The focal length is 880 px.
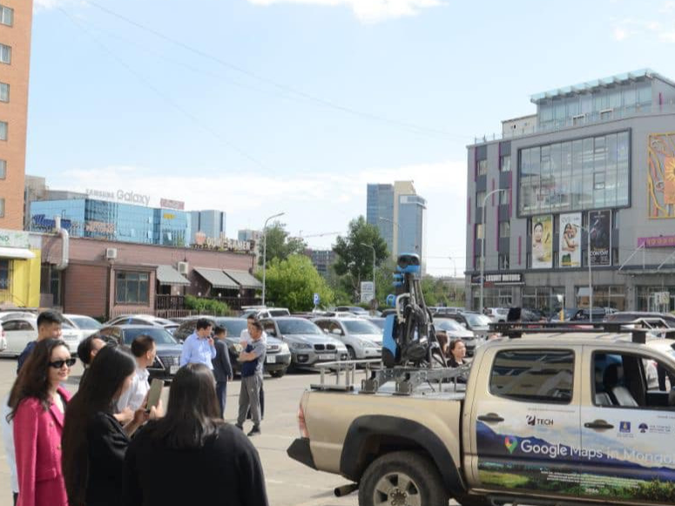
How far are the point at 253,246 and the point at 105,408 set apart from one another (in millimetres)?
68198

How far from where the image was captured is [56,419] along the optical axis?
501cm

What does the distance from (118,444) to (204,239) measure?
65892 mm

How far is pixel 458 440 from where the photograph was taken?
7.04 metres

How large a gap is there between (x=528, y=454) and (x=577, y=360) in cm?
84

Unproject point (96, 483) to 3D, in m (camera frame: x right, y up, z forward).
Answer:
(-1.17, -1.14, 4.46)

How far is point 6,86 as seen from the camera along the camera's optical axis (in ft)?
185

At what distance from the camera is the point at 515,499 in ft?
22.4

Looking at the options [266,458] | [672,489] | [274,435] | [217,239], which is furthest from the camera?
[217,239]

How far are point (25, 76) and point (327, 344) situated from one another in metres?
38.6

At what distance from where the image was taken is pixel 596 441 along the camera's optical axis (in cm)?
646

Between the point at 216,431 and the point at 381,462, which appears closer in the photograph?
the point at 216,431

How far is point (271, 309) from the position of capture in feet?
144

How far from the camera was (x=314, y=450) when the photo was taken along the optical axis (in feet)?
25.8

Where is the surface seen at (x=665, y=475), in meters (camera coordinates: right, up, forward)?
(2.42, -1.65, 6.18)

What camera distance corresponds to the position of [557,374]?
6813 millimetres

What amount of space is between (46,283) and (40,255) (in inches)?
78.1

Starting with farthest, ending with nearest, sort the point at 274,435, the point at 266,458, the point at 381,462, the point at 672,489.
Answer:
the point at 274,435 > the point at 266,458 > the point at 381,462 > the point at 672,489

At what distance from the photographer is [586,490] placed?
6.45 metres

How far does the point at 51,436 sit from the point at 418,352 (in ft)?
19.2

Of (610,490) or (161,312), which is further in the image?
(161,312)

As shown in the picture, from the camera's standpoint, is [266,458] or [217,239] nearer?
[266,458]

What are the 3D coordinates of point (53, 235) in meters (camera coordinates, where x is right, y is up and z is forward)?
(-16.63, 0.90, 55.31)
